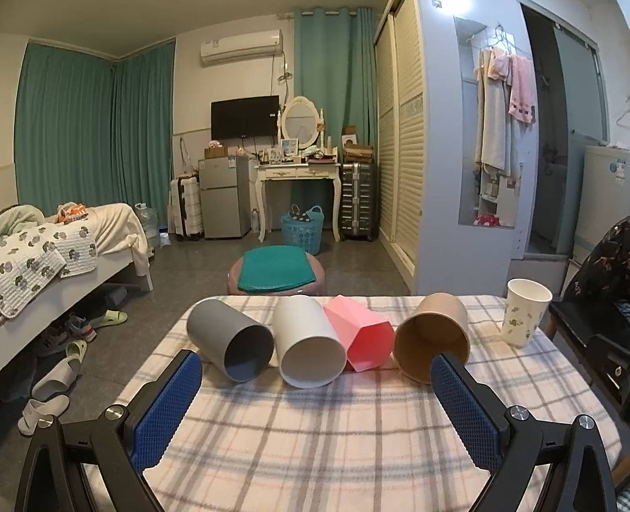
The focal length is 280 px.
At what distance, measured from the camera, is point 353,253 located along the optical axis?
7.440 ft

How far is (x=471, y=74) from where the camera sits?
3.577ft

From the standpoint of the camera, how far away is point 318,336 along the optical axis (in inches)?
10.32

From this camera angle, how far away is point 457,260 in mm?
1394

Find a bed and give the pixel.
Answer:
(28, 271)

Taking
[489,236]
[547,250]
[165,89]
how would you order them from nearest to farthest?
[489,236], [547,250], [165,89]

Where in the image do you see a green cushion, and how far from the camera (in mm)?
(276, 271), 704 mm

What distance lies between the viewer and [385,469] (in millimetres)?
179

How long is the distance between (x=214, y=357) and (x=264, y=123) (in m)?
2.806

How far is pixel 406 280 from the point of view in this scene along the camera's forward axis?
1701mm

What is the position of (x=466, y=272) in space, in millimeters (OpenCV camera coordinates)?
(849, 83, 1414)

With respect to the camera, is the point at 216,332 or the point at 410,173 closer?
the point at 216,332

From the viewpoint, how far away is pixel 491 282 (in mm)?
1421

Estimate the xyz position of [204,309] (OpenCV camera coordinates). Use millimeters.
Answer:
(-133, 64, 317)

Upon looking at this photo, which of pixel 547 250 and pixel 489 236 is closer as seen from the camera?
pixel 489 236

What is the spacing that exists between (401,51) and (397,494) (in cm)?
227.2

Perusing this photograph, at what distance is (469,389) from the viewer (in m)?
0.075

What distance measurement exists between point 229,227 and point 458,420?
2782 millimetres

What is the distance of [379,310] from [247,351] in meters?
0.217
